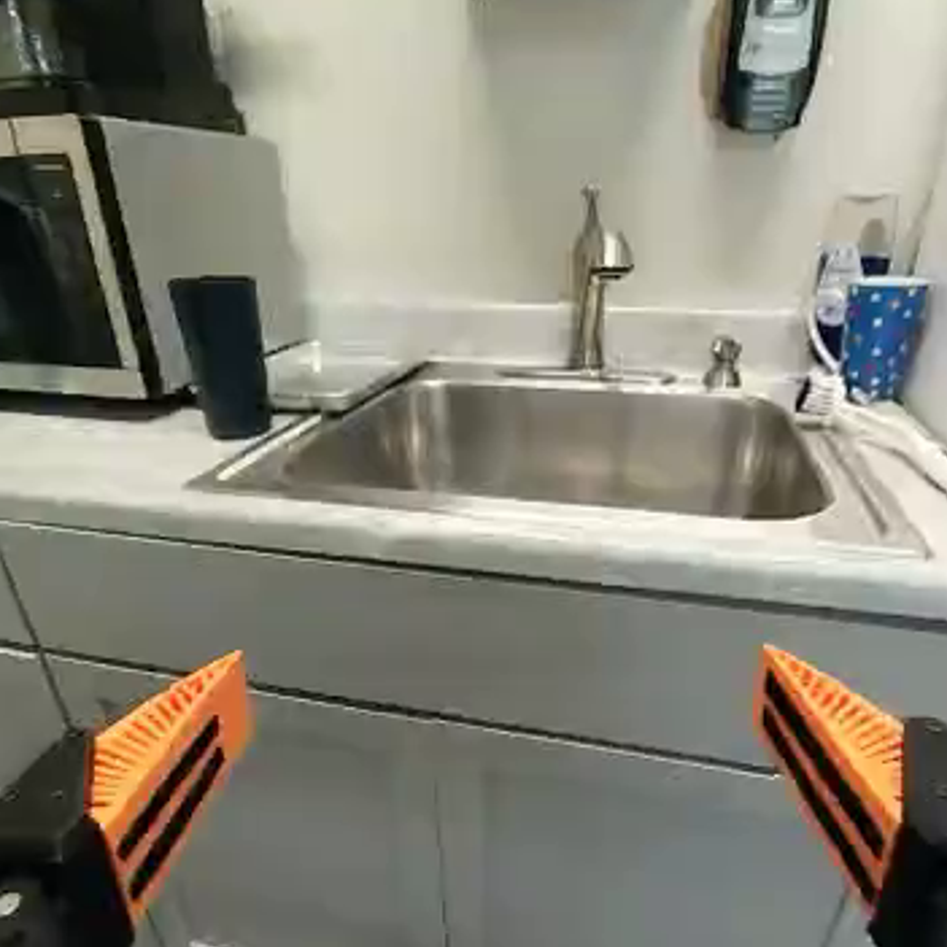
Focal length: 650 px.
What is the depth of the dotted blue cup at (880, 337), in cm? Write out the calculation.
Actual span ≈ 8.4 cm
Edges: (846, 333), (918, 342)
Span in pixels = √((918 − 846)² + (342 − 333)²) = 73 px
Depth = focal length × actual span ÷ span in pixels = 650 × 8.4 ÷ 73 = 74.8 cm
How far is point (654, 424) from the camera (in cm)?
90.8
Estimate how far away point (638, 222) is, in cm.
95.1
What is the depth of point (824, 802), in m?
0.144
